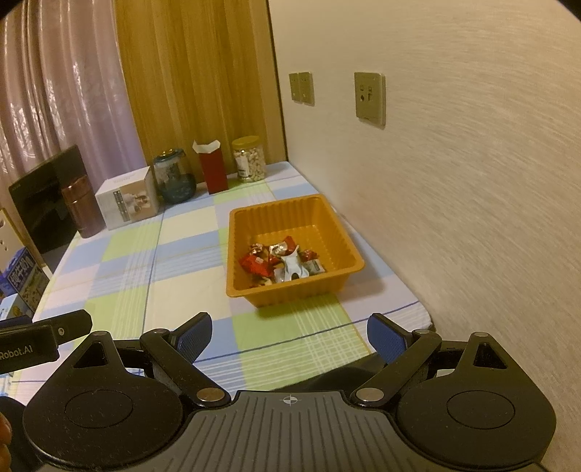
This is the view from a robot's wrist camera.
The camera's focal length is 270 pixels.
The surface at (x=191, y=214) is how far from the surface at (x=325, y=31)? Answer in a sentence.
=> The Euclidean distance from the surface at (x=325, y=31) to the surface at (x=191, y=214) measures 592 mm.
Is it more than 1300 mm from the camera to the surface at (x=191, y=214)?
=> no
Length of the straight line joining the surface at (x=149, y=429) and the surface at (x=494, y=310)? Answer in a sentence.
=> The estimated distance from the surface at (x=494, y=310) to the surface at (x=149, y=429) is 344 mm.
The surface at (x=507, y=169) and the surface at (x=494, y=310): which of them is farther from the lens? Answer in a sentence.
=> When the surface at (x=507, y=169) and the surface at (x=494, y=310) are compared by camera distance, the farther is the surface at (x=494, y=310).
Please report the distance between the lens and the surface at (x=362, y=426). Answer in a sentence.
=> The camera is separated from the surface at (x=362, y=426) by 47 mm.
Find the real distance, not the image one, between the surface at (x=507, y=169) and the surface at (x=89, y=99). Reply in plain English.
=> Straight-line distance, the surface at (x=507, y=169) to the surface at (x=89, y=99): 1957 mm.
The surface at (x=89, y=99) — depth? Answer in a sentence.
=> The distance between the lens and the surface at (x=89, y=99) is 1157 mm.
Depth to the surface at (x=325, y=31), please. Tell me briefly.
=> The depth of the surface at (x=325, y=31) is 415 mm.
